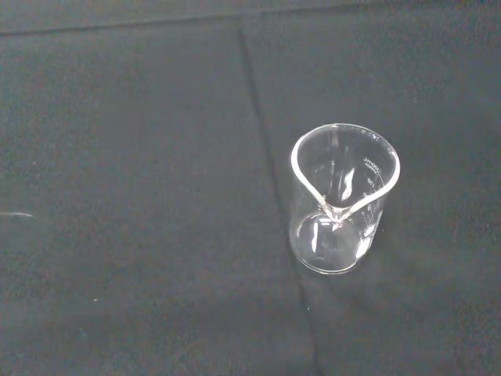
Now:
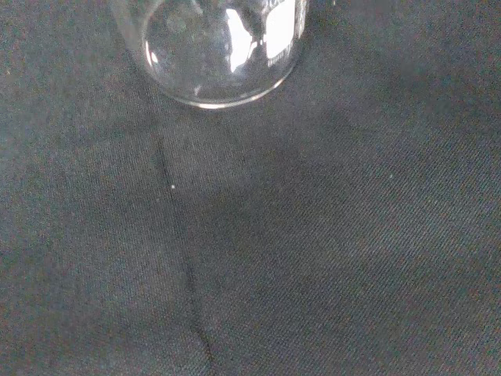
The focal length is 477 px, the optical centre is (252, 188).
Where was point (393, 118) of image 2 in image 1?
[410, 289]
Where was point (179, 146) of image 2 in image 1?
[310, 290]
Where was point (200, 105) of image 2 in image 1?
[319, 271]
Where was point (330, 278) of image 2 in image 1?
[380, 359]
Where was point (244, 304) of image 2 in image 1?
[341, 366]
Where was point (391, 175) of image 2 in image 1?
[408, 316]
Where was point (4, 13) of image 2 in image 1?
[226, 216]
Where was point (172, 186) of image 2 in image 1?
[308, 308]
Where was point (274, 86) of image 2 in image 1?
[354, 267]
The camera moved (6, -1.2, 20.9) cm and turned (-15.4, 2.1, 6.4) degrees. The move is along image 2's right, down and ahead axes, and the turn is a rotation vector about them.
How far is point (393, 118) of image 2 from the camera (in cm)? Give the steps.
Same point in image 1: (410, 289)
Lens distortion: small
Corrected for the turn = (410, 289) rotated by (15.4, -2.1, -6.4) degrees = (391, 142)
Parallax in y = 142 − 118 = 24 px
Pixels from centre = 142 − 188 = -46 px
Depth = (focal length × move down − pixels from centre × move ahead) ÷ parallax = (477 × (-1.2) − (-46) × 20.9) ÷ 24 = (-572.4 − (-961.4)) ÷ 24 = 389 ÷ 24 = 16.2 cm
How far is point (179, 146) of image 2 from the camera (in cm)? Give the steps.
Same point in image 1: (310, 290)
Lens distortion: small
Corrected for the turn = (310, 290) rotated by (15.4, -2.1, -6.4) degrees = (295, 154)
Parallax in x = 295 − 179 = 116 px
Pixels from centre = 295 − 252 = 43 px
Depth = (focal length × move right − pixels from centre × move ahead) ÷ parallax = (477 × 6 − 43 × 20.9) ÷ 116 = (2862 − 898.7) ÷ 116 = 1963.3 ÷ 116 = 16.9 cm
